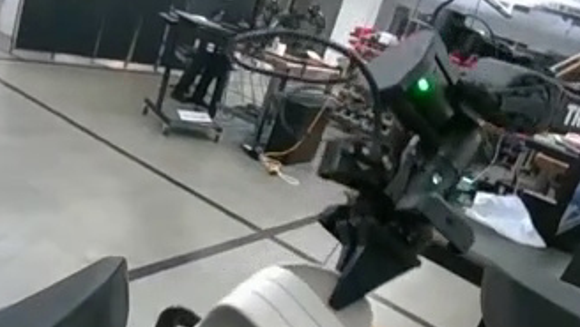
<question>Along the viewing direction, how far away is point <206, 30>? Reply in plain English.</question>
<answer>4.56 m, roughly.</answer>
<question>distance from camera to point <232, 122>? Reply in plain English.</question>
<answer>About 5.25 m from the camera.</answer>
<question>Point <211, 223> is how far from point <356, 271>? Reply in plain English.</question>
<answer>Straight line: 2.83 m.</answer>
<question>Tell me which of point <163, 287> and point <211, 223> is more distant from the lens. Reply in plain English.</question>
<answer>Point <211, 223>, I'd say.</answer>
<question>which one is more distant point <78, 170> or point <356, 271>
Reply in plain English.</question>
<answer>Point <78, 170> is further away.</answer>
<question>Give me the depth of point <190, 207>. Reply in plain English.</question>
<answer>Maybe 3.32 m.</answer>
